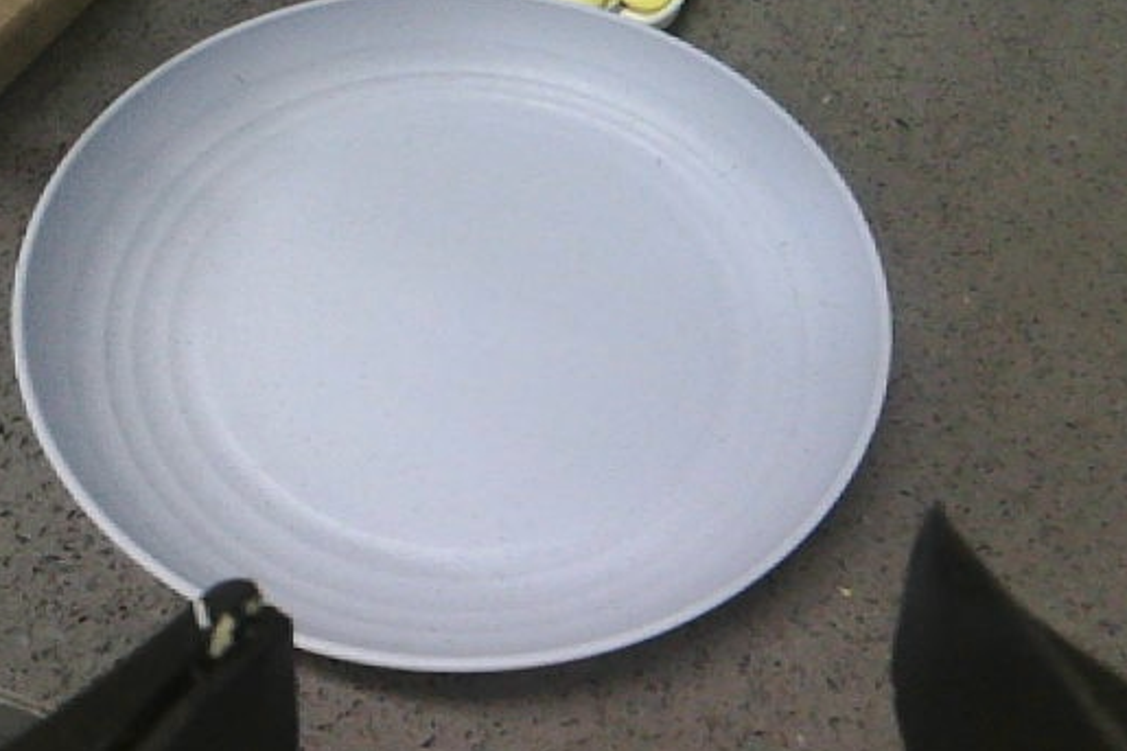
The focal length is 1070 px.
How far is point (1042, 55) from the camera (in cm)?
41.2
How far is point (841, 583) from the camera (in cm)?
27.7
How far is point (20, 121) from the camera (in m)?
0.343
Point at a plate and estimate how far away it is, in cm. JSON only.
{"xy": [454, 314], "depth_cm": 31.3}
